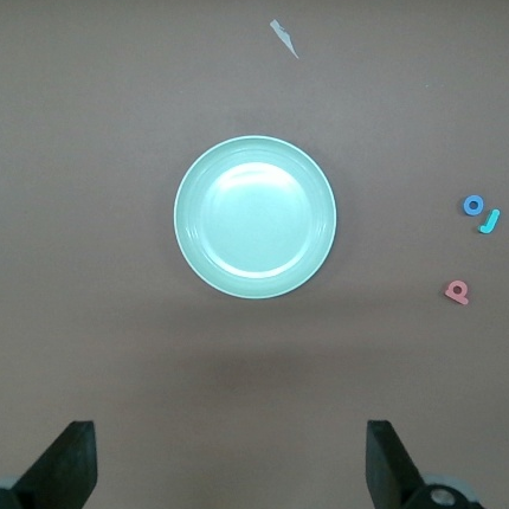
how much further forward from fingertips to the green plate seen at (255, 217)

Close to 420 mm.

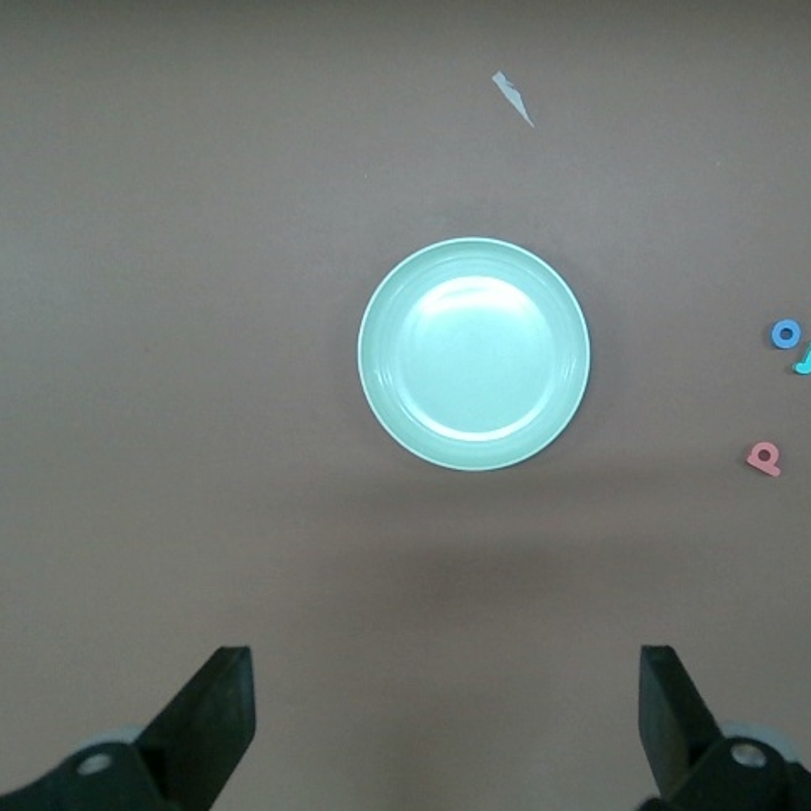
how much further forward from fingertips to the green plate seen at (475, 353)

Close to 420 mm.

